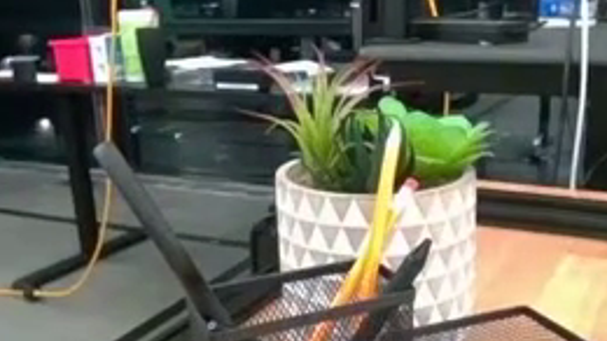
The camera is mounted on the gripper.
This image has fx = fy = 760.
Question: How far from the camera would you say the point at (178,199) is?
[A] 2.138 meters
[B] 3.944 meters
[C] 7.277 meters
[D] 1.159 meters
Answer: [B] 3.944 meters

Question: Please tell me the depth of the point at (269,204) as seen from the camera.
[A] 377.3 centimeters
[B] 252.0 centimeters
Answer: [A] 377.3 centimeters

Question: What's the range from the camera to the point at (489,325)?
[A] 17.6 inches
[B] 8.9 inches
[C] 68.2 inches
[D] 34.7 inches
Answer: [A] 17.6 inches

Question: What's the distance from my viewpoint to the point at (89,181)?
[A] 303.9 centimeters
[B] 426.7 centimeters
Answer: [A] 303.9 centimeters

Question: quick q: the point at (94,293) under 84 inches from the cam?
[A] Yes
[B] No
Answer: [B] No

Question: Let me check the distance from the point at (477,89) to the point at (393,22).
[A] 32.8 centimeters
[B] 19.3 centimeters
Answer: [B] 19.3 centimeters

